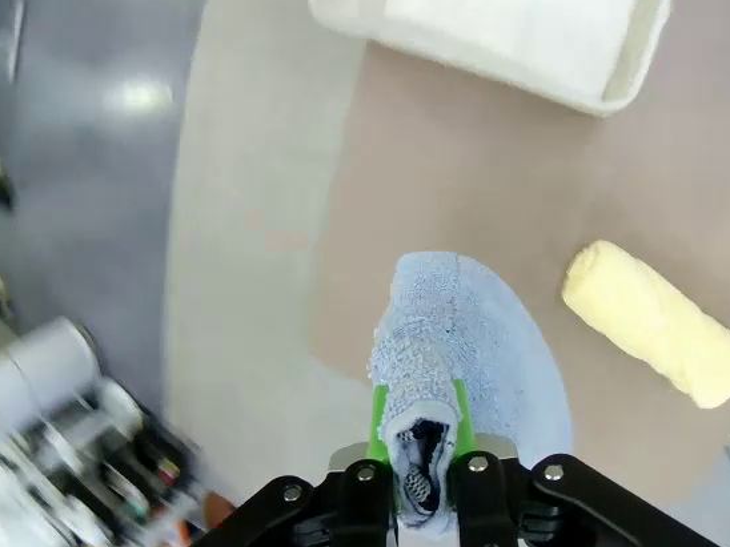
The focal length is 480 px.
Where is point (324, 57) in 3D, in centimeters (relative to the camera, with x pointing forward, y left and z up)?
(142.9, 13.0, 68.5)

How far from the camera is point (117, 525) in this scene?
6.609ft

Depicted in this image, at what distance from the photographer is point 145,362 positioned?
2352 mm

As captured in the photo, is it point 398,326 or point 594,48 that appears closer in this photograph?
point 398,326

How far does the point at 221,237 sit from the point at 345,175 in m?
1.370

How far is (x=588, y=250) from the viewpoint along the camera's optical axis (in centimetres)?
44.2

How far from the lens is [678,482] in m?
0.511

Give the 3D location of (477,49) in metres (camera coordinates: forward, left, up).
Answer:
(0.454, -0.116, 0.231)

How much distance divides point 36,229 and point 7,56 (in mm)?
1106

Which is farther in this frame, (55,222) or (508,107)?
(55,222)

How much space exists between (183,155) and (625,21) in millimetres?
1710

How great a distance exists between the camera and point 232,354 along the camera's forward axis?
202.5 centimetres

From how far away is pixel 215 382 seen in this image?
7.023 ft

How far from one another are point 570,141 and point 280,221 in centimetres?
134.2

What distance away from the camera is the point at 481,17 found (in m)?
0.440

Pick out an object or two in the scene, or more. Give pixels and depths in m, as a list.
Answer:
- yellow roll (660, 324): 0.406 m
- towel (466, 341): 0.178 m

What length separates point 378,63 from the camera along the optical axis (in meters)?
0.506

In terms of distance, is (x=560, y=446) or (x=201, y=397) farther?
(x=201, y=397)
